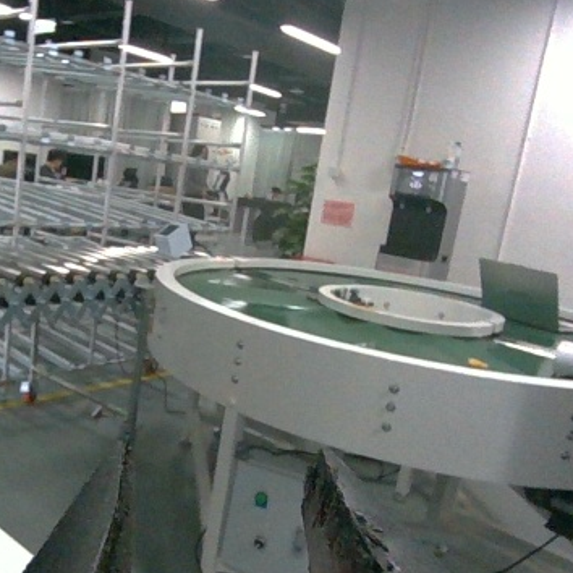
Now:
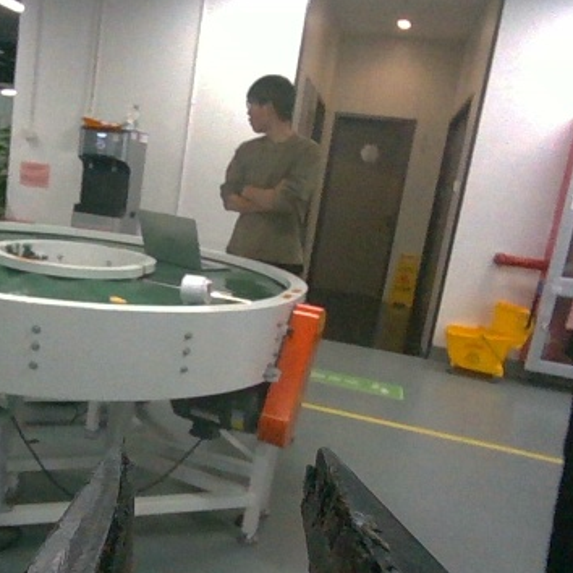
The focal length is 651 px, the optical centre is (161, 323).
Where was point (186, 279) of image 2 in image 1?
[563, 346]
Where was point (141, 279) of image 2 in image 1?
[490, 338]
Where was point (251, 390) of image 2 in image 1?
out of view
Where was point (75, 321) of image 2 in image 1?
[439, 385]
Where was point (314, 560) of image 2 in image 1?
on the gripper
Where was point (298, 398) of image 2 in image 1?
out of view
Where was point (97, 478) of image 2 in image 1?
on the gripper
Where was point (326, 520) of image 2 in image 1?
on the gripper
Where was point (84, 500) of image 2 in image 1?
on the gripper
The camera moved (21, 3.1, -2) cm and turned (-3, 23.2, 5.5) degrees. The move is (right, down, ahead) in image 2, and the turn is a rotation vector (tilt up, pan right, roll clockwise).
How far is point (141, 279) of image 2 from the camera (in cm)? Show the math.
Match in image 1: (490, 338)
Lens distortion: small
Corrected for the turn = (490, 338) rotated by (3, -23.2, -5.5) degrees = (201, 287)
Shift in x = 201 - 141 = 60 px
Pixels from centre = 201 - 161 = 40 px
Depth = (focal length × move right - pixels from centre × move ahead) / shift = (651 × 21 - 40 × (-2)) / 60 = (13671 - (-80)) / 60 = 13751 / 60 = 229.2 cm
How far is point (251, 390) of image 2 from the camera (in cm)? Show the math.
Match in image 1: out of view, so can't triangulate
Estimated depth ≈ 194.2 cm
